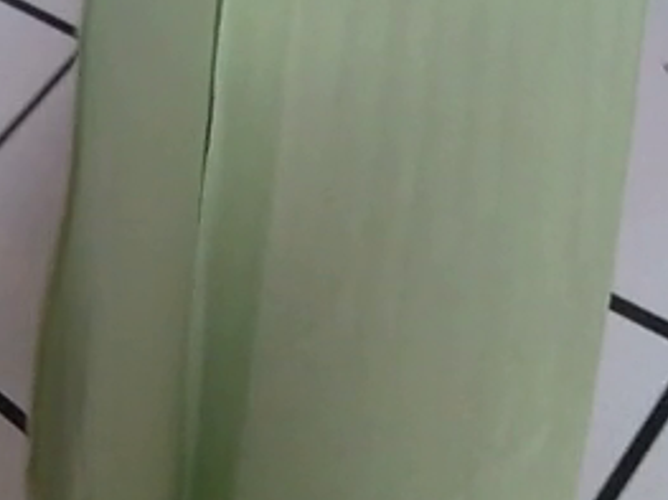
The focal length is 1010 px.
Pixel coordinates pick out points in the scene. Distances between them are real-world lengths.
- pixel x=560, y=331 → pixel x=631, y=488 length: 133 mm
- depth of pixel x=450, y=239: 77 mm
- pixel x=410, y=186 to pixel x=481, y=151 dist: 7 mm
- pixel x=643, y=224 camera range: 230 mm
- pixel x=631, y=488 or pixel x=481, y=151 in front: pixel x=481, y=151
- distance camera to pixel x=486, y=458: 78 mm
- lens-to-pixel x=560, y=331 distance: 82 mm
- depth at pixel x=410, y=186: 76 mm
